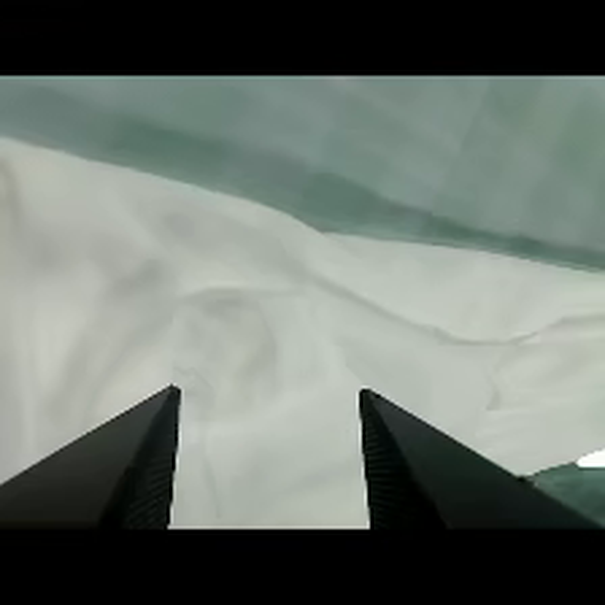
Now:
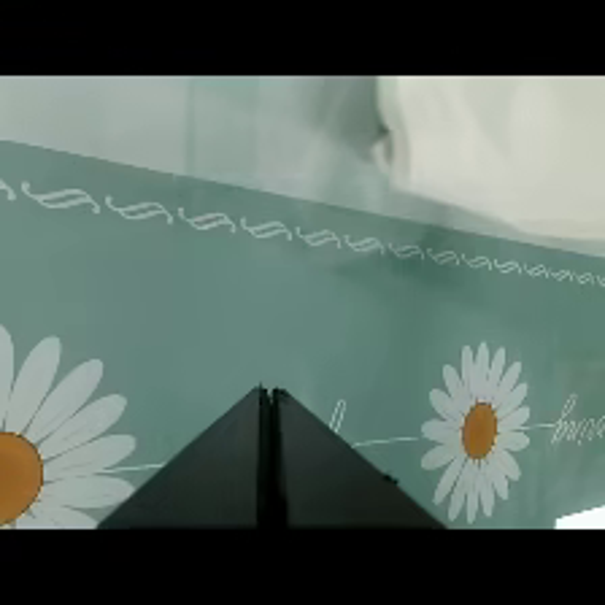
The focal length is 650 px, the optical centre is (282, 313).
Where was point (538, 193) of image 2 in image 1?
[560, 430]
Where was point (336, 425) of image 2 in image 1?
out of view
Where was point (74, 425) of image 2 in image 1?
out of view
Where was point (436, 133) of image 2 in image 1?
[505, 404]
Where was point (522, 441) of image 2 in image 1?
out of view
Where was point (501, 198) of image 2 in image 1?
[530, 442]
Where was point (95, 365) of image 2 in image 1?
out of view
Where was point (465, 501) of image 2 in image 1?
out of view
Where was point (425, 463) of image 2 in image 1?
out of view
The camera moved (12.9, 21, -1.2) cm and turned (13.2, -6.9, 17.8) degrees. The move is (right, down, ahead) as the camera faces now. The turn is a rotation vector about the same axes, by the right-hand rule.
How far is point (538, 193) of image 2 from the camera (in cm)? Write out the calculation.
Same point in image 1: (560, 430)
Lens distortion: small
With the camera's turn undone = (560, 430) rotated by (-13.2, 6.9, -17.8) degrees = (728, 487)
Disparity in y = 487 - 193 = 294 px
Pixels from centre = 487 - 313 = 174 px
Depth = (focal length · move down - pixels from centre · move ahead) / disparity = (650 · 21 - 174 · (-1.2)) / 294 = (13650 - (-208.8)) / 294 = 13858.8 / 294 = 47.1 cm
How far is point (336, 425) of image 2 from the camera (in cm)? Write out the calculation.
Same point in image 1: out of view, so can't triangulate
Depth ≈ 36.1 cm
